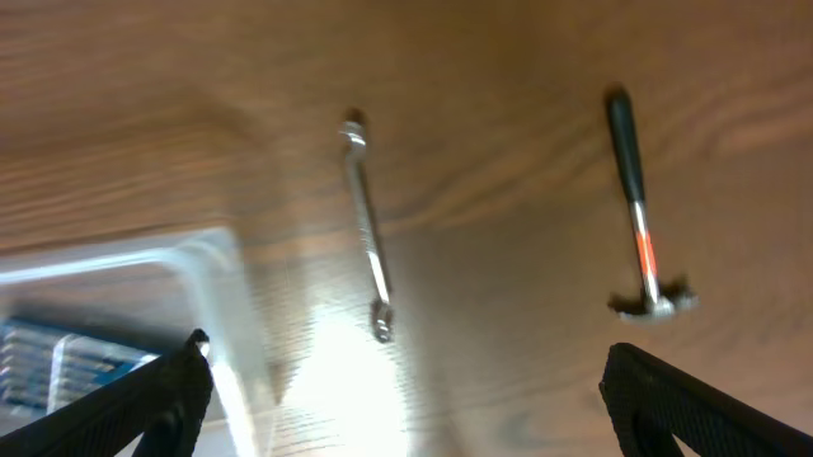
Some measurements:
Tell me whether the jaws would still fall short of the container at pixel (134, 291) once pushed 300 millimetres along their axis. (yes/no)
No
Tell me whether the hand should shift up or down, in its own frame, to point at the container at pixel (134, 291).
Down
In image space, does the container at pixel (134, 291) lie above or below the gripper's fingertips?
Above
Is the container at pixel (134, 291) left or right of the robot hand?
Left
